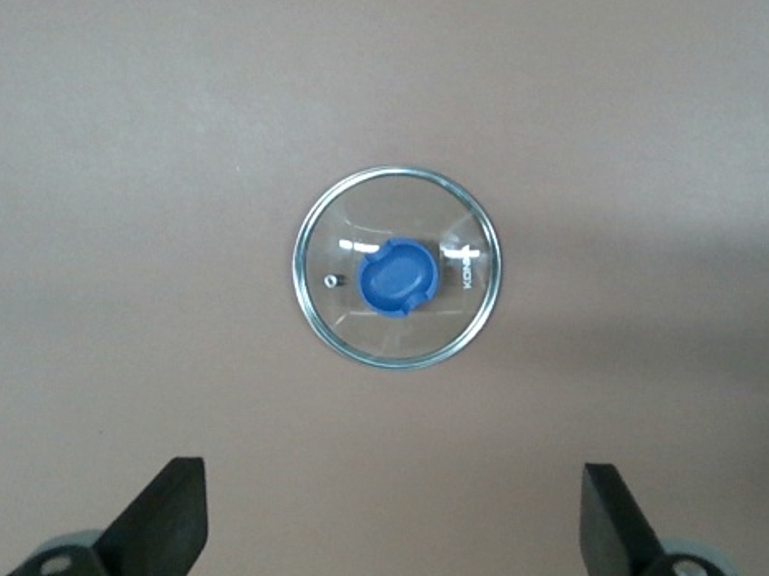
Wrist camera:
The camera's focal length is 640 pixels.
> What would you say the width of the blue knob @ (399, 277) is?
About 62 mm.
